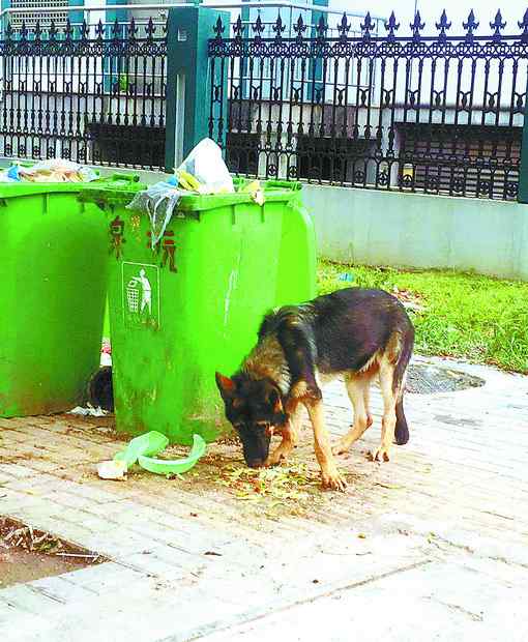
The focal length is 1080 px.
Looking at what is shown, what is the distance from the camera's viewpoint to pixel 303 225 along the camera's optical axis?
6473 millimetres

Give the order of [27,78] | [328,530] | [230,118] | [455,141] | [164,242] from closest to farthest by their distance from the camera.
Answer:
[328,530] → [164,242] → [455,141] → [230,118] → [27,78]

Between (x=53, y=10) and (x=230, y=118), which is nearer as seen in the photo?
(x=230, y=118)

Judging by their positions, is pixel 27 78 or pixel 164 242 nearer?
pixel 164 242

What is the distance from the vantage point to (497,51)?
11344mm

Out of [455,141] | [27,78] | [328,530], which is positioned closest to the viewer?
[328,530]

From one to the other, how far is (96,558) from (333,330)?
1859mm

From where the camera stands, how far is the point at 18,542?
4.50 m

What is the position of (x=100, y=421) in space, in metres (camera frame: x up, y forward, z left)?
(-0.60, 6.47, 0.98)

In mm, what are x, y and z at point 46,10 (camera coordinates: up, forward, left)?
(5839, 20375, 4104)

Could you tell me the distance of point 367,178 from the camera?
43.3ft

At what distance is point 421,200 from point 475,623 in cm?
869

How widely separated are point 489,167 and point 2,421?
6885 mm

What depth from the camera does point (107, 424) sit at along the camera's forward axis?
6418mm

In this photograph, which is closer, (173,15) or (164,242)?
(164,242)

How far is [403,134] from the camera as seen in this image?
41.1 ft

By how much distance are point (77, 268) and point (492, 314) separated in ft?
14.8

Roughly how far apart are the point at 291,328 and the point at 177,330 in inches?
27.4

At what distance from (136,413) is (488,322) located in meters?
4.37

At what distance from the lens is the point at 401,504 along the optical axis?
5.07 m

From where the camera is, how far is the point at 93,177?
6918mm

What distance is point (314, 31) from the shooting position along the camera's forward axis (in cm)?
1728

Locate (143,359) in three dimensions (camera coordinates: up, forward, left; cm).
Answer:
(-21, 593, 66)
